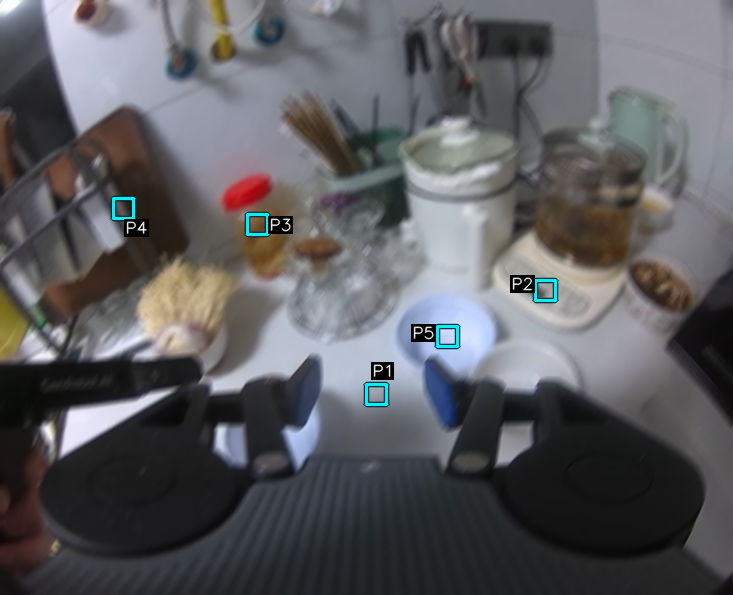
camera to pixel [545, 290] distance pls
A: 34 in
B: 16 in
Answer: B
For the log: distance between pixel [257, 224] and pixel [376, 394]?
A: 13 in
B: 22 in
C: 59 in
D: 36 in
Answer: A
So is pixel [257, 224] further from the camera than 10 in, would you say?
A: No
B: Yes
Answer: B
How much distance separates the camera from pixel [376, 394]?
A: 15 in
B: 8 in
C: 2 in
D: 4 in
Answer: A
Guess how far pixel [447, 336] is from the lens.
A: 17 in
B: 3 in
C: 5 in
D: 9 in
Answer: A
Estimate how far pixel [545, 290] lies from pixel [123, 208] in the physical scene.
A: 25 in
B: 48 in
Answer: A
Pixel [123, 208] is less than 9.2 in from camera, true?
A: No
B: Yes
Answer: A
